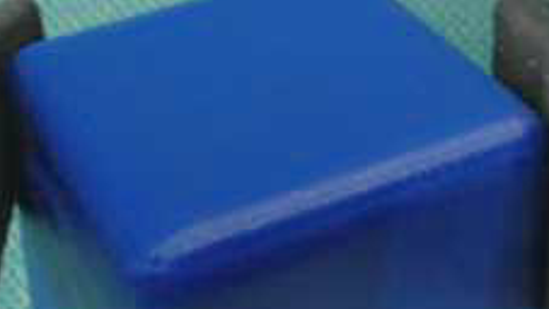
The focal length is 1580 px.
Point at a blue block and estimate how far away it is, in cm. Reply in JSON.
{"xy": [281, 230], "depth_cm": 12.7}
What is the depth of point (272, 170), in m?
0.13
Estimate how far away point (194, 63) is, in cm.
14.5
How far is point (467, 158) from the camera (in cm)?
13.3
